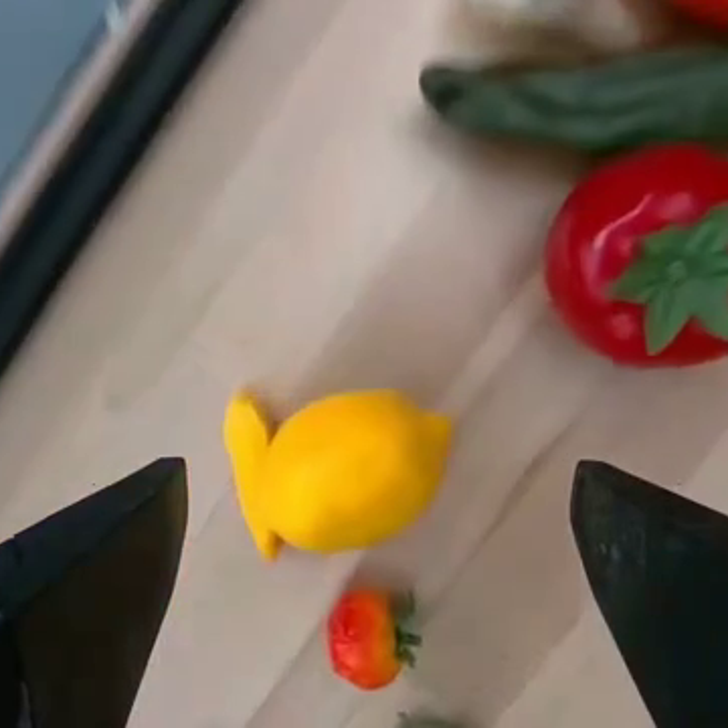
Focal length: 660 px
1. If we want the yellow lemon and the red tomato at x=670, y=215 less likely to touch, which way should the yellow lemon be nudged sideways in the picture, right or left?
Left.
2. If this photo were rotated a quarter turn counterclockwise, would the red tomato at x=670, y=215 end up below or above the yellow lemon?
Above.
3. For a loop over y counting up from 0 in top-left-origin pixel coordinates, which is reached first, the yellow lemon or the red tomato at x=670, y=215?
The red tomato.
